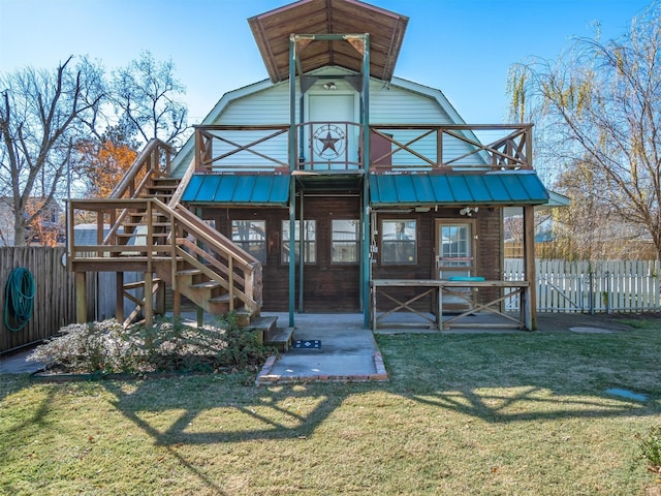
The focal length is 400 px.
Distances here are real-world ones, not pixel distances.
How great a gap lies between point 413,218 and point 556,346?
4290mm

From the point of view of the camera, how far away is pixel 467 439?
312 centimetres

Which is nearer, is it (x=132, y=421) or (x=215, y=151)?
(x=132, y=421)

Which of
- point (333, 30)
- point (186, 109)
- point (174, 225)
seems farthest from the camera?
point (186, 109)

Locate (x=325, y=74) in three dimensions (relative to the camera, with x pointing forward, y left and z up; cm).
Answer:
(984, 11, 426)

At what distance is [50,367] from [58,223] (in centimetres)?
2117

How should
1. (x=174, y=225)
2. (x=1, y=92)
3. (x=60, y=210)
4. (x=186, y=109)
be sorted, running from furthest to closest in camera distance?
(x=186, y=109) → (x=60, y=210) → (x=1, y=92) → (x=174, y=225)

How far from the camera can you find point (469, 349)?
6.00m

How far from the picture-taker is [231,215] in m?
9.60

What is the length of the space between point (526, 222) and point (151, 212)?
21.3 feet

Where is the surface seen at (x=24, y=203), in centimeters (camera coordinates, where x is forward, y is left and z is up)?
(1625, 1244, 183)

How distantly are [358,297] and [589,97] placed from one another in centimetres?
763

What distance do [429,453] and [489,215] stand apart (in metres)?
7.70

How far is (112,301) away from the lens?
8711 millimetres

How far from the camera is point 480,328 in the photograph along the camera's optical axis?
7664mm

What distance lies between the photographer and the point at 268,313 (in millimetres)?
9344

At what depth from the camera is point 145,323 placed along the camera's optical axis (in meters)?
5.69

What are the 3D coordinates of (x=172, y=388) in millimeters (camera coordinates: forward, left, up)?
(4418, 1740, -1546)

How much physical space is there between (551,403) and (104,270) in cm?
585

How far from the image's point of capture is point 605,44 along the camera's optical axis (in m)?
9.73

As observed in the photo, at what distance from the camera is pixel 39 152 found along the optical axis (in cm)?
1700

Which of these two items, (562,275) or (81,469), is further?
(562,275)

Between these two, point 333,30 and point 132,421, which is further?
point 333,30
